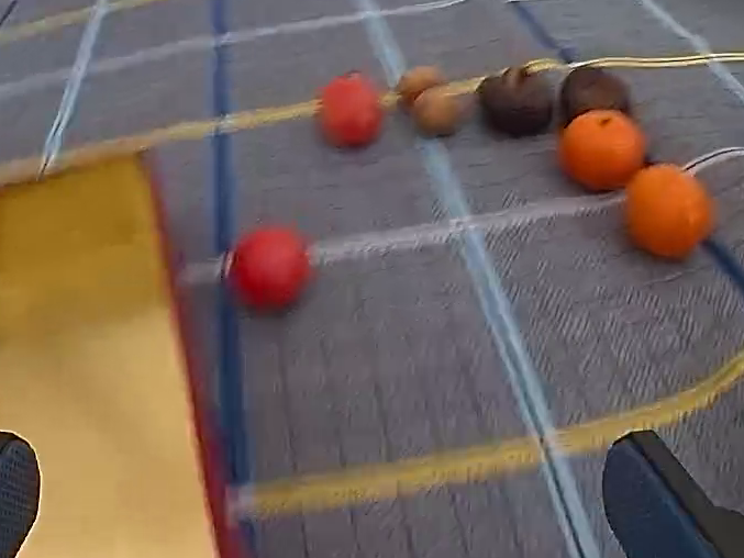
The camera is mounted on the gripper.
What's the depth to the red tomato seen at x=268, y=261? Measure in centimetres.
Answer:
24.8cm.
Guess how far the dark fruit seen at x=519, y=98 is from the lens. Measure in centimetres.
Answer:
31.1cm.
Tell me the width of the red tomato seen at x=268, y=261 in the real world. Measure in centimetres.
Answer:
3.1cm.
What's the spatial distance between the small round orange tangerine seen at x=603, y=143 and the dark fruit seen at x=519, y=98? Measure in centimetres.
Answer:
5.3cm.
